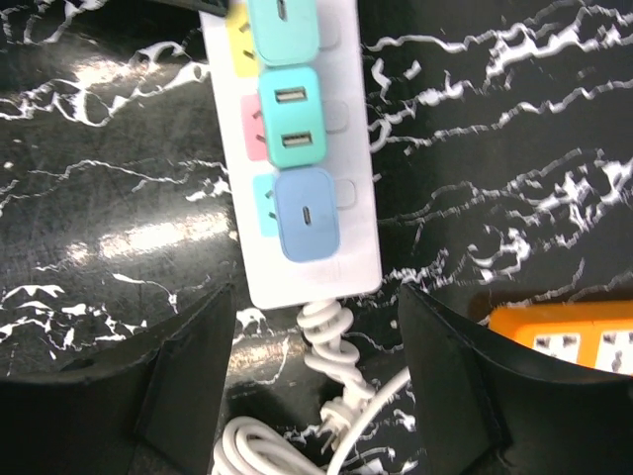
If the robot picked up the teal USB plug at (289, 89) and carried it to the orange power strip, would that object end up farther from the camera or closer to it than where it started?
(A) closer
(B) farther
B
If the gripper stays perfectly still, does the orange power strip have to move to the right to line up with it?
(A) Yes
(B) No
B
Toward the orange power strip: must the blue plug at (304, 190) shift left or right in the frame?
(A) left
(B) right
B
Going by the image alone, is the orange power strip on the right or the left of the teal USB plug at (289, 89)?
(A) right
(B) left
A
